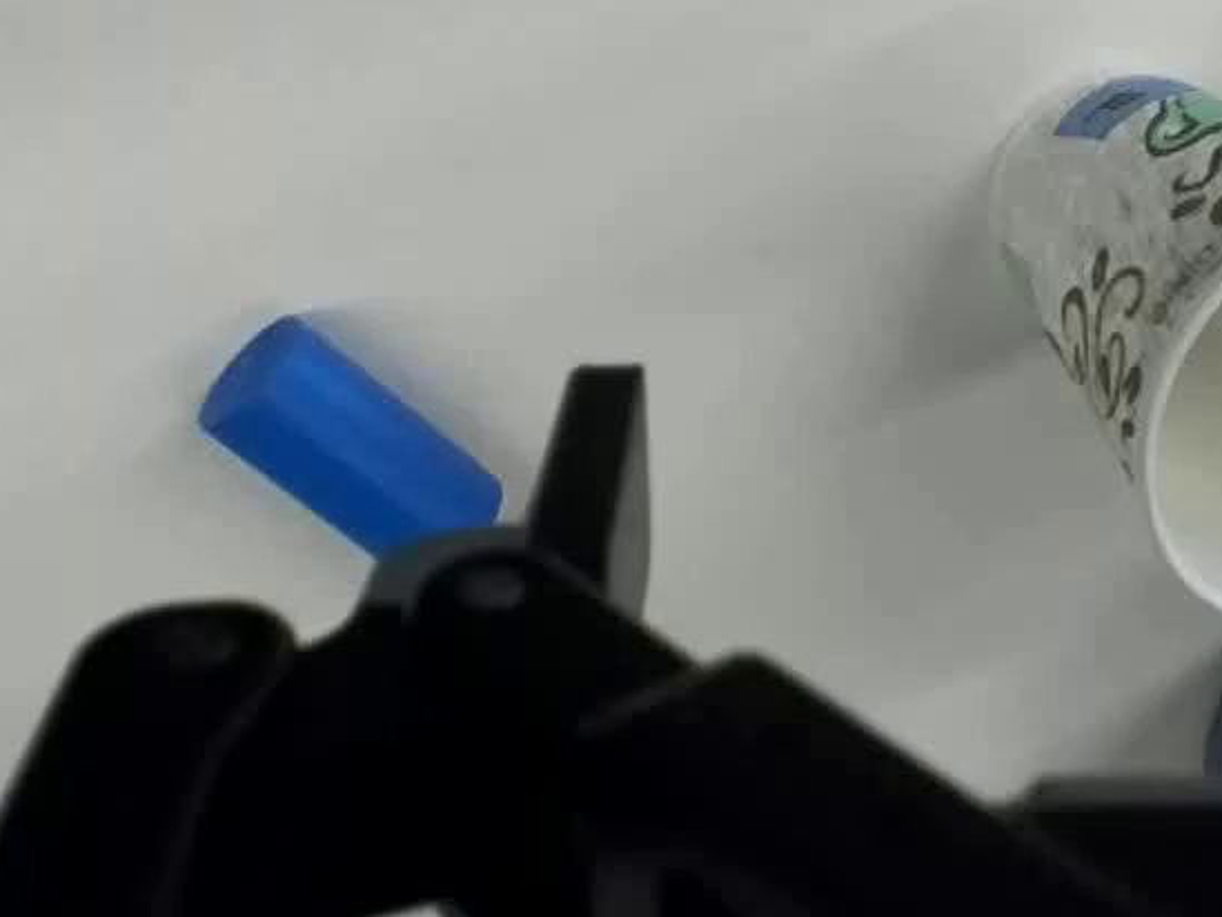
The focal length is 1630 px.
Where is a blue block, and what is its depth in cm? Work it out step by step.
Position in the image: (303, 415)
Edge pixels: (310, 506), (398, 396)
Size in pixels = √((398 - 310)² + (506 - 396)²) = 141 px
Actual size ≈ 2.8 cm
Depth = focal length × actual size / size in pixels = 1630 × 2.8 / 141 = 32.4 cm
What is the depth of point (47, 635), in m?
0.371
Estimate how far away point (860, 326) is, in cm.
38.7
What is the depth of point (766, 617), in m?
0.416
